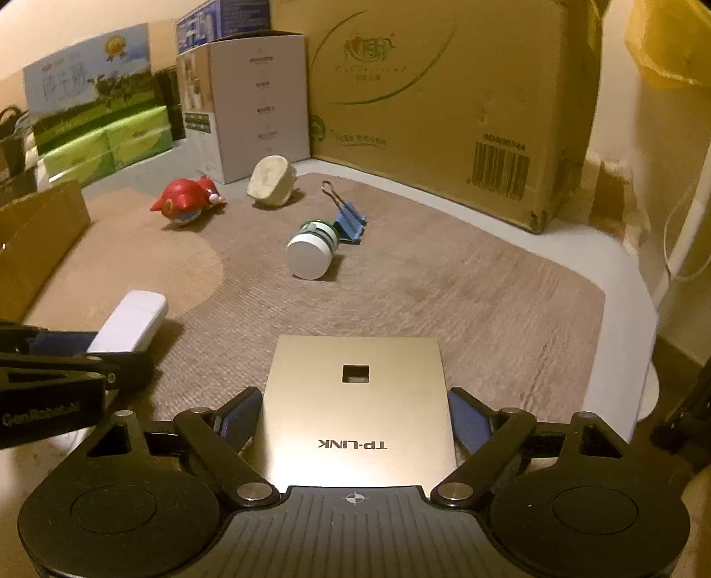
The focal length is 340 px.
Roughly how far is the flat gold TP-LINK box near (355, 397) from the remote near (130, 321) in the actual scene?
A: 13.6 centimetres B: 6.8 centimetres
Answer: A: 13.6 centimetres
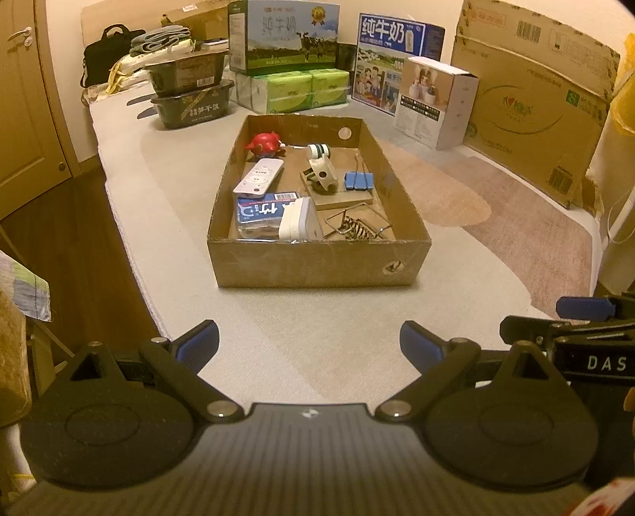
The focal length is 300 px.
Roughly how far is the flat brown board near (341, 198) from the white box near (436, 101) in the actual scene?
A: 34.4 centimetres B: 112.3 centimetres C: 75.7 centimetres D: 51.0 centimetres
Answer: A: 34.4 centimetres
